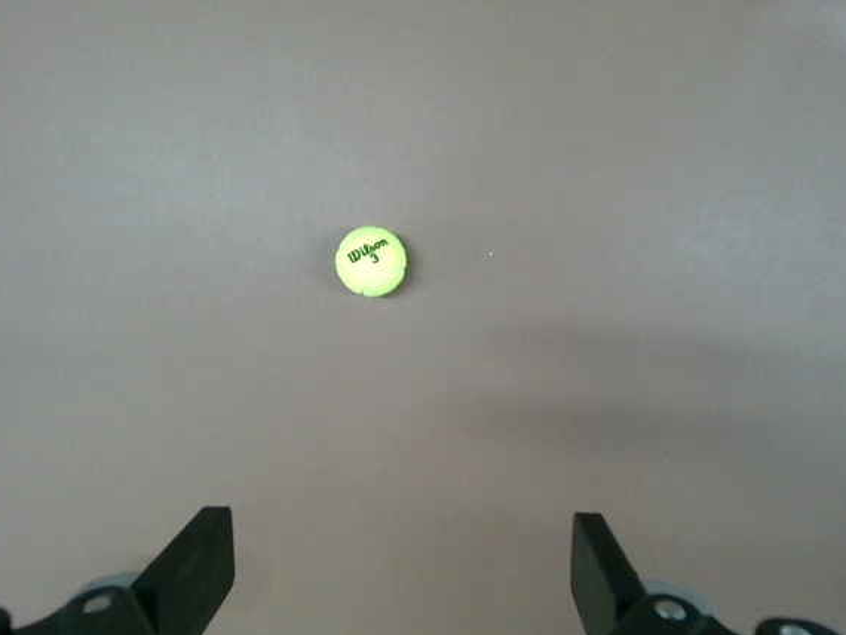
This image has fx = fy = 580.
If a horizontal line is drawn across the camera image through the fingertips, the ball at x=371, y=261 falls above it.
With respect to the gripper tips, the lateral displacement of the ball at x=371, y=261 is 5.4 cm to the left.
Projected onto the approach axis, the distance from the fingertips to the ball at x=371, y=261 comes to 39.0 cm.
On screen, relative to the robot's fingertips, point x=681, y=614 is lower.
